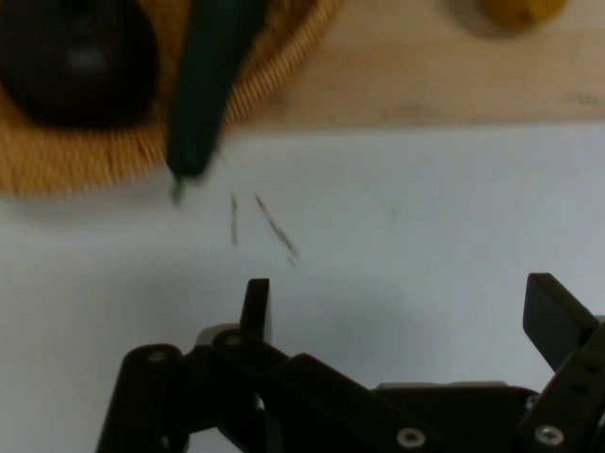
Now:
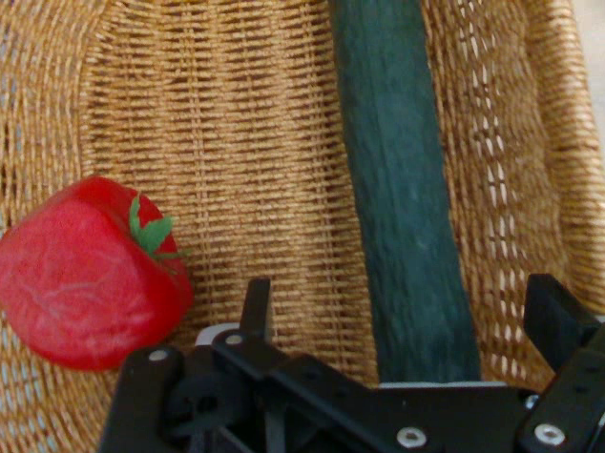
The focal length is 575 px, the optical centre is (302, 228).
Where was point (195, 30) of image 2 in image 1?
out of view
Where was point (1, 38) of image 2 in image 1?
out of view
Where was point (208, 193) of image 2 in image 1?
out of view
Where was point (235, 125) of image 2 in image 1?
out of view
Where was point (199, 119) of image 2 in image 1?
out of view
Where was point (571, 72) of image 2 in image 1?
out of view
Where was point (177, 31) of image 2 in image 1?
out of view
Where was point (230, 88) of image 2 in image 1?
out of view
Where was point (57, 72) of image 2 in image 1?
out of view
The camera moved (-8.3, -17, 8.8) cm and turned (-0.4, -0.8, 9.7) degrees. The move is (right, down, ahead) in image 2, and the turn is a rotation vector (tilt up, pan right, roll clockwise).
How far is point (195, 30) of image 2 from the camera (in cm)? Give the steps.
Match in image 1: out of view, so can't triangulate
Estimated depth ≈ 28.7 cm
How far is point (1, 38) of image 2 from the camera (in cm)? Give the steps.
Match in image 1: out of view, so can't triangulate
Estimated depth ≈ 27.6 cm
